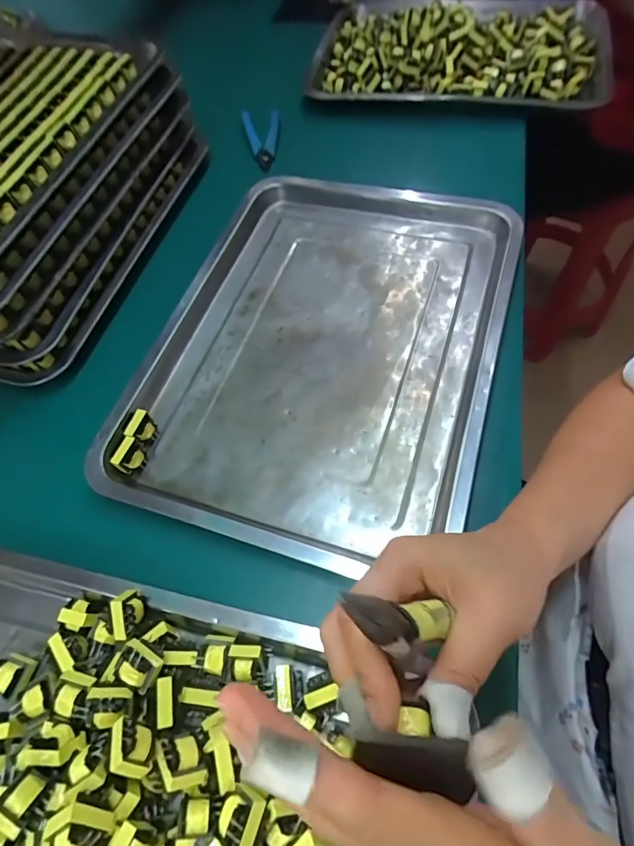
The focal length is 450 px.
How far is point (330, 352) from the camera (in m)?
0.382
